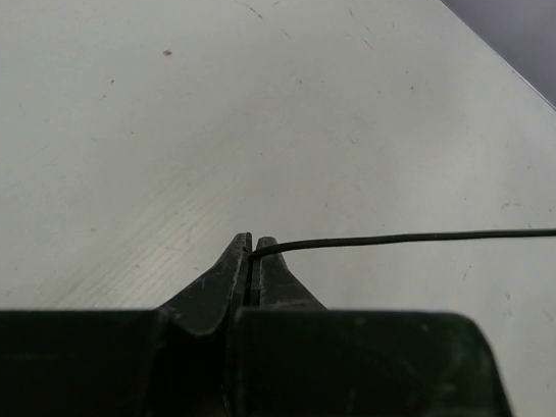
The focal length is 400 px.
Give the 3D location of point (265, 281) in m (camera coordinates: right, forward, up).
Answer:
(-0.003, 0.097, -0.018)

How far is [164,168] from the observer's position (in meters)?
0.288

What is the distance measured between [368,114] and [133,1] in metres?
0.239

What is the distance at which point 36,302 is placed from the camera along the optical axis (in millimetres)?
225

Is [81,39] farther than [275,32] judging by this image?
No

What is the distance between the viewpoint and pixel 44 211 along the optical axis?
0.244 metres

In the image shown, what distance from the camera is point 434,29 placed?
51.2 centimetres

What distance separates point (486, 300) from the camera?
36.9 cm

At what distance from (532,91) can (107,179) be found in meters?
0.569

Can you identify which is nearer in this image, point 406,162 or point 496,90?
point 406,162

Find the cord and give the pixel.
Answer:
(411, 239)

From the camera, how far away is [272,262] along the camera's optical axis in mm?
113

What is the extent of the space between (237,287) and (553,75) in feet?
2.235

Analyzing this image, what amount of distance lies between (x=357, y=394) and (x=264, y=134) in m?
0.316

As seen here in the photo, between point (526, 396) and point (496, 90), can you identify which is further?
point (496, 90)

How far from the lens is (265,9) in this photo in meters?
0.396

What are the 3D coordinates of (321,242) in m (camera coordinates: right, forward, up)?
(0.034, 0.317, -0.026)

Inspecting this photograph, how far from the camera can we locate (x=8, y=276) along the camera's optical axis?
224 mm
